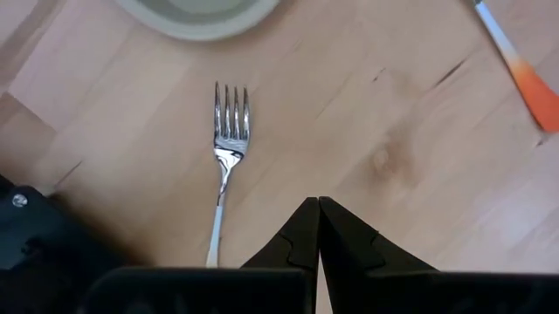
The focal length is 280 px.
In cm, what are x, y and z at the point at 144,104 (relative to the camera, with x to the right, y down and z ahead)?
(-10.3, -4.1, 21.0)

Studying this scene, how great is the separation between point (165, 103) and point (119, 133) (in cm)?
4.3

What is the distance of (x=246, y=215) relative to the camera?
223 mm

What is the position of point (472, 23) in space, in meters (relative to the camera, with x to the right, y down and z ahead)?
(0.134, -0.096, 0.197)

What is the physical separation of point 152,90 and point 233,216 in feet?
0.37

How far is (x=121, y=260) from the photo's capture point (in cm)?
22.1

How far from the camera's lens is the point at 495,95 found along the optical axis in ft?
0.67

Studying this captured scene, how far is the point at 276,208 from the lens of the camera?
8.71 inches

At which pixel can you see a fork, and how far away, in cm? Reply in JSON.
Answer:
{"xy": [226, 166], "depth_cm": 21.4}

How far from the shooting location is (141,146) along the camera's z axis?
0.21 metres

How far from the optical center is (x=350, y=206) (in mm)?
220

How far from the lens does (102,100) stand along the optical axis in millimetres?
210

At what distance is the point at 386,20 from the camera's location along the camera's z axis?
0.647 feet

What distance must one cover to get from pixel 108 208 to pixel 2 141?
9.4 cm

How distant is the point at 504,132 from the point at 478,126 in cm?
2.0

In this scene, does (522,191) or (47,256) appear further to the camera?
(522,191)
